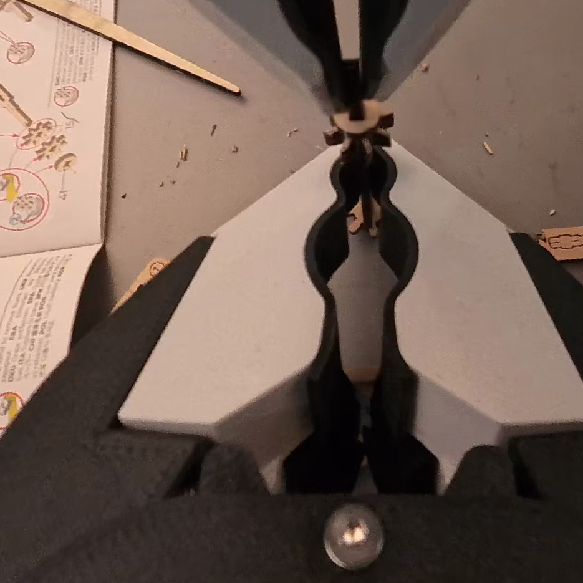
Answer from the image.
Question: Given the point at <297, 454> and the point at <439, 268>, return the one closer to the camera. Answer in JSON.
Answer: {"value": "point at <439, 268>"}

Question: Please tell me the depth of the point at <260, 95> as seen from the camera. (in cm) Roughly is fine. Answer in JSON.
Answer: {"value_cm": 17}

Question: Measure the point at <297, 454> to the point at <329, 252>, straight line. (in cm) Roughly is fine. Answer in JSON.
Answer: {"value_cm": 7}

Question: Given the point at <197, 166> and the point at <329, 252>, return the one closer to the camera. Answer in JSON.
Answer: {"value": "point at <329, 252>"}

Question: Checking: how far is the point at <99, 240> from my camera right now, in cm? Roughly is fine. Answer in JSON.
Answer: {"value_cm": 17}

